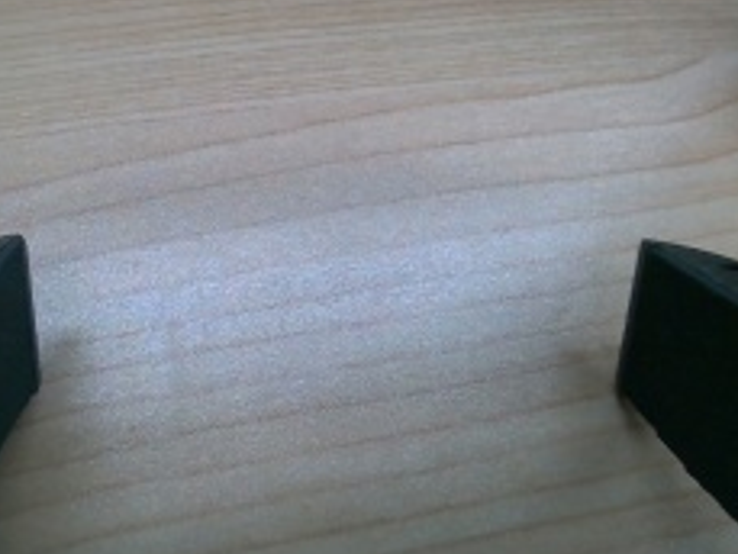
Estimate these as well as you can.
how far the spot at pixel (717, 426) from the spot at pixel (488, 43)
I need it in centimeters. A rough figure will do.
8 cm
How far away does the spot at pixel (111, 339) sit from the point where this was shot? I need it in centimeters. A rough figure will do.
10 cm
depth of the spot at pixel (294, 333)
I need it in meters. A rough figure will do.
0.11 m
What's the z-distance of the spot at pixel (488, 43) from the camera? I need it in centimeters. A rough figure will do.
14 cm
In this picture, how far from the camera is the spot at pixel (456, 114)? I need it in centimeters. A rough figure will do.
13 cm
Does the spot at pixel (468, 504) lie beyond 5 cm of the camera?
yes
